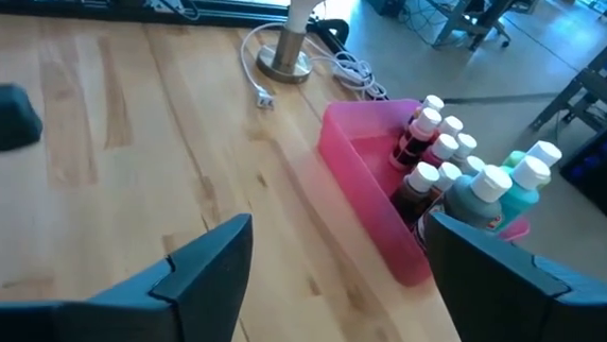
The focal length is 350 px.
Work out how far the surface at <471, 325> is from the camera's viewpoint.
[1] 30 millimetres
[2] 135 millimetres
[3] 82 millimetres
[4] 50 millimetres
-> 3
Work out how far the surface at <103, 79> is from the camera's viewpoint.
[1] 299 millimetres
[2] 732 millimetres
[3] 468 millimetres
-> 3
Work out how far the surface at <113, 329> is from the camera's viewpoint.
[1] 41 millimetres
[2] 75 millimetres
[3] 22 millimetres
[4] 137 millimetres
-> 1
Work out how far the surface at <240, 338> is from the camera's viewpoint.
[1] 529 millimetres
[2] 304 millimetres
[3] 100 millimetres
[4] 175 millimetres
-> 2
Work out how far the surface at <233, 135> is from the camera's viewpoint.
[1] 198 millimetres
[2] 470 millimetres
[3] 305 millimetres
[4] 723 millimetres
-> 2
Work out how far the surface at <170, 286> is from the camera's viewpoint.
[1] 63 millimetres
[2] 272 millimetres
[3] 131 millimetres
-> 1
